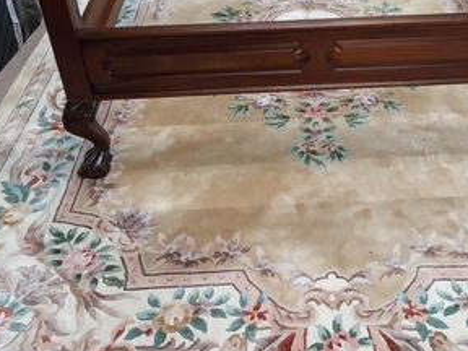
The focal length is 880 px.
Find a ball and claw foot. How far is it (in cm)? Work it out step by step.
Position in the image: (93, 134)
Edge pixels: (77, 103), (103, 177)
Span in pixels = √((103 - 77)² + (177 - 103)²) = 78 px
Actual span ≈ 25.2 cm
Depth = focal length · actual span / span in pixels = 880 · 25.2 / 78 = 284.3 cm
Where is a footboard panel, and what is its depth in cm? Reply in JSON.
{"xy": [316, 56], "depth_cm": 271.0}
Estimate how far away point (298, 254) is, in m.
2.572
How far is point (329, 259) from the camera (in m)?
2.555
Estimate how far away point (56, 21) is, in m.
2.587
